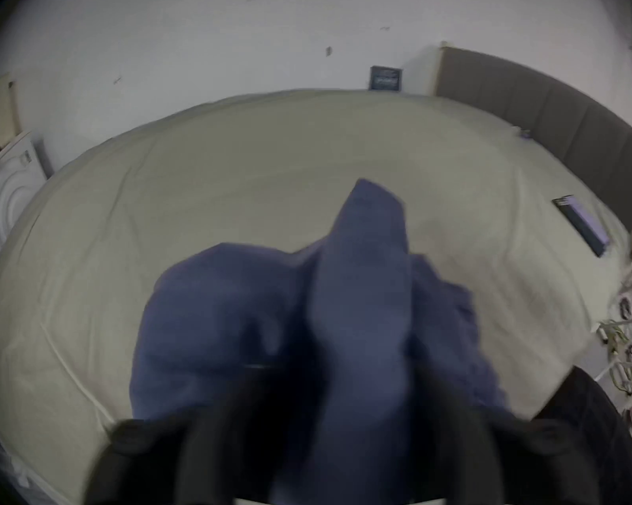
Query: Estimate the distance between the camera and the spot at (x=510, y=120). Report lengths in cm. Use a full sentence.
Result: From the lens, the spot at (x=510, y=120) is about 52.6 cm away.
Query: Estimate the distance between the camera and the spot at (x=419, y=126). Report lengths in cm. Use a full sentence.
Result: From the lens, the spot at (x=419, y=126) is about 39.0 cm away.
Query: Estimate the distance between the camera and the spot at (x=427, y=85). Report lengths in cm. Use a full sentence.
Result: From the lens, the spot at (x=427, y=85) is about 92.3 cm away.
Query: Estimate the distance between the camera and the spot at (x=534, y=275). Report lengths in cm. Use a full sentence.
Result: From the lens, the spot at (x=534, y=275) is about 16.9 cm away.
